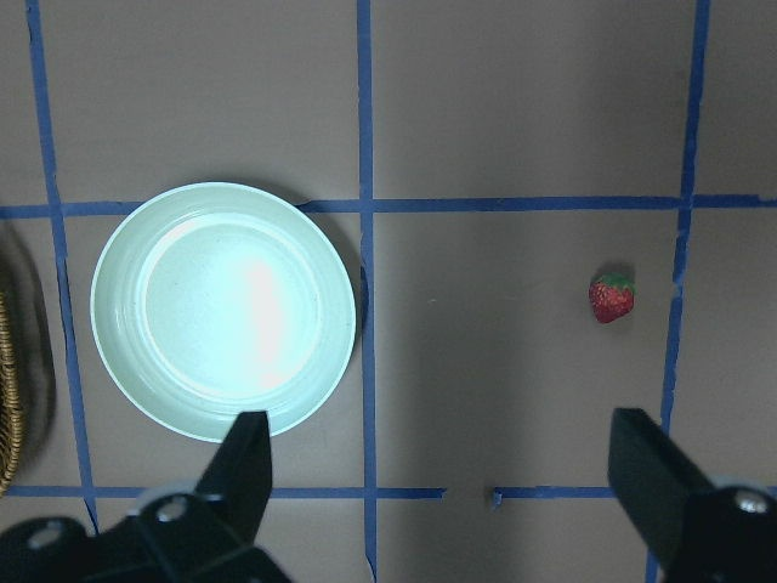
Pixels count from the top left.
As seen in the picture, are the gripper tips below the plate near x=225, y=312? yes
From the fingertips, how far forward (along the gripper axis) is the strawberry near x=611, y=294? 25.2 centimeters
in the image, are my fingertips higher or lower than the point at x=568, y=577 higher
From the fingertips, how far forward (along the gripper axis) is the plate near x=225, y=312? 27.3 centimeters
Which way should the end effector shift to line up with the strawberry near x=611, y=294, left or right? right
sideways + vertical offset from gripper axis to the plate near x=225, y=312 left by 15.1 centimeters, down by 3.7 centimeters
